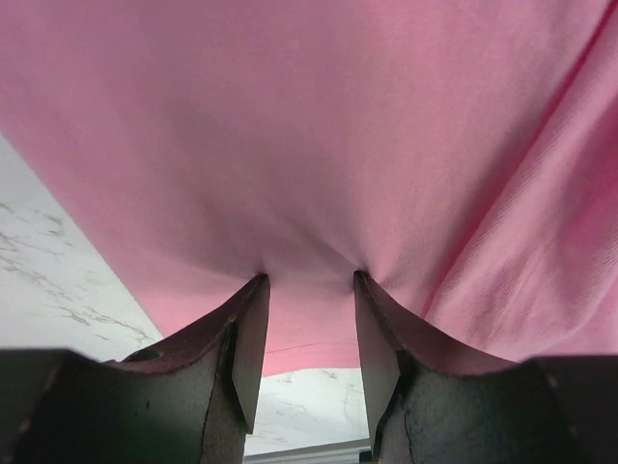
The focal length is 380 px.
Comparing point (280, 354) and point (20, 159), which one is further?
point (280, 354)

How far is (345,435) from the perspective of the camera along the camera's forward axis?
35.0cm

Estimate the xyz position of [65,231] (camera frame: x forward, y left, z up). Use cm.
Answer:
(13.9, 9.3, 0.1)

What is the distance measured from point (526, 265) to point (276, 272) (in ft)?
0.318

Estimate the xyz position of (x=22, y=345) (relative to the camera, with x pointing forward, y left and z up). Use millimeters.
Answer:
(227, 177, -68)

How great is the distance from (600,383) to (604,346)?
18.8 centimetres

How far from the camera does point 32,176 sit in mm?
119

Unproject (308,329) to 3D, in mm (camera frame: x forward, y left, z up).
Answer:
(182, 3, -46)

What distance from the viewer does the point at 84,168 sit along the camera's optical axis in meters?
0.116

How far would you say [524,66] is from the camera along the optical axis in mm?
96

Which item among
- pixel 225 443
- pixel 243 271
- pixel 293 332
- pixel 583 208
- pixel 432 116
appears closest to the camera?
pixel 225 443

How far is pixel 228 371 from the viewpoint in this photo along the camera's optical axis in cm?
7.9

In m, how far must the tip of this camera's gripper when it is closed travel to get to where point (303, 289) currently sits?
0.011

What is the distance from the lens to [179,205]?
12.7 cm

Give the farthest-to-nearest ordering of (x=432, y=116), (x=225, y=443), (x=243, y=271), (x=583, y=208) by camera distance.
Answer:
(x=243, y=271) > (x=583, y=208) > (x=432, y=116) > (x=225, y=443)

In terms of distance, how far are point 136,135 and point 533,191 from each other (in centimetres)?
12.2

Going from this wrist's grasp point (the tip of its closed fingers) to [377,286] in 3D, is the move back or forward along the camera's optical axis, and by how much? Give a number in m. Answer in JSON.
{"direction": "back", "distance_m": 0.023}

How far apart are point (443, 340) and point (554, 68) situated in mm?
75

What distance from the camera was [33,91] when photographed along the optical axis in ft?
0.319

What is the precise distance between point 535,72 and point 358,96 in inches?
1.82

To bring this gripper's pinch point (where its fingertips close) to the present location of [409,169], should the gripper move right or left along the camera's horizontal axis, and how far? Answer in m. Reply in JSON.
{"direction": "right", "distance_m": 0.031}

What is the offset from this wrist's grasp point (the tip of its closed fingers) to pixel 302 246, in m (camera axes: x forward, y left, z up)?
(-0.010, 0.003, 0.014)

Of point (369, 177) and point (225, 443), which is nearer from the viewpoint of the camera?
point (225, 443)

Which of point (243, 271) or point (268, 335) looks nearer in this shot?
point (243, 271)

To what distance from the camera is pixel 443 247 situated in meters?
0.141

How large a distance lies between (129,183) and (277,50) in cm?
6.5

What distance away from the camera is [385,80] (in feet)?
0.316
